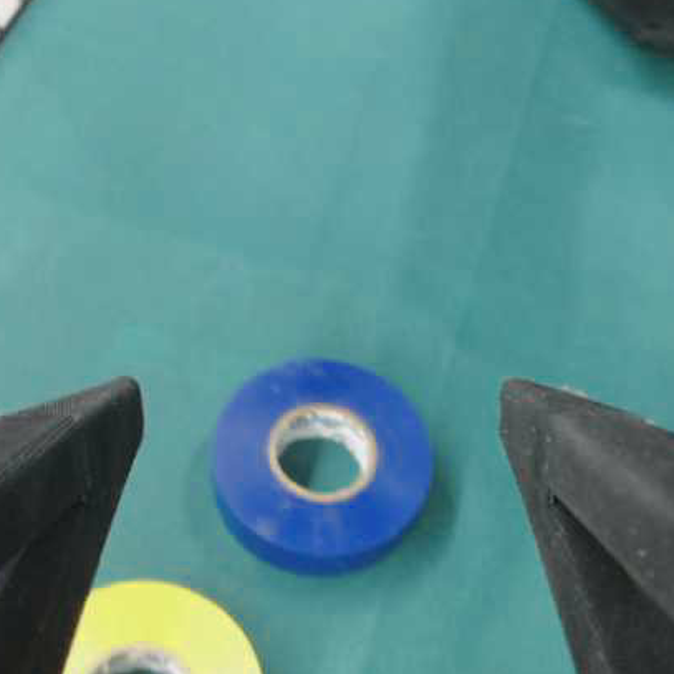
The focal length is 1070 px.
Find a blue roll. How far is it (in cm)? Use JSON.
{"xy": [303, 530], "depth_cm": 33.5}
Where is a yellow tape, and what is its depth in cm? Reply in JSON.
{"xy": [156, 626], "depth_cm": 31.4}
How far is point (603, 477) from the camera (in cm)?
11.2
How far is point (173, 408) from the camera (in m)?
0.37
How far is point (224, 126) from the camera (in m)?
0.45
